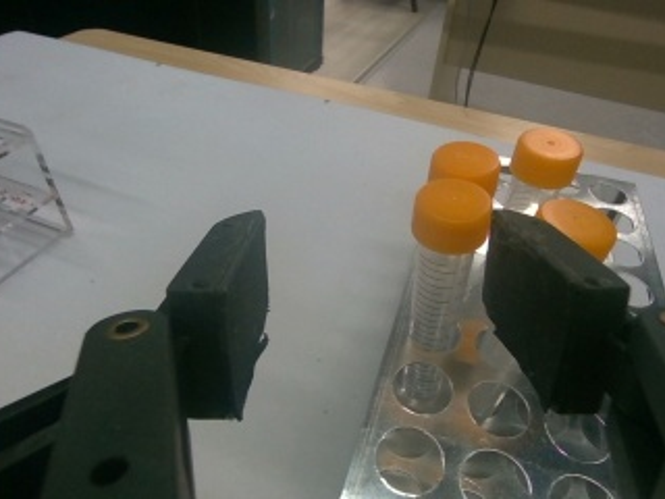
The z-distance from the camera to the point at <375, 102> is 19.7 inches.
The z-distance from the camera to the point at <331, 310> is 10.1 inches.
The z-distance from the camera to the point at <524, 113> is 78.7 inches.
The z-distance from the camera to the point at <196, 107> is 17.0 inches.
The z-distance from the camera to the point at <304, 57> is 75.2 inches.
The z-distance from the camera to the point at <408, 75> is 90.3 inches.
